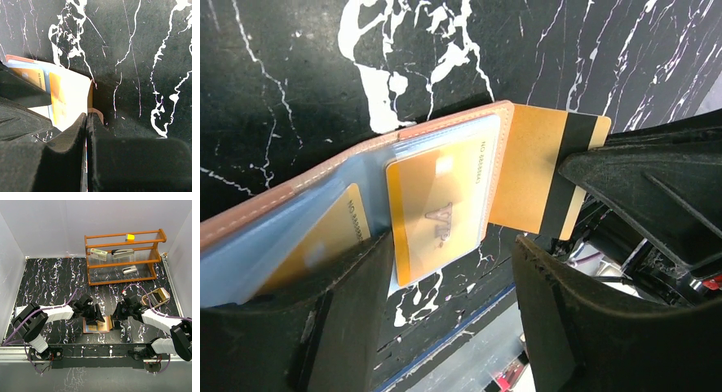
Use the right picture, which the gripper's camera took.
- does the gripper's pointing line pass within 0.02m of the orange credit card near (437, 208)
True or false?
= True.
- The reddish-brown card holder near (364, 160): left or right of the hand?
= left
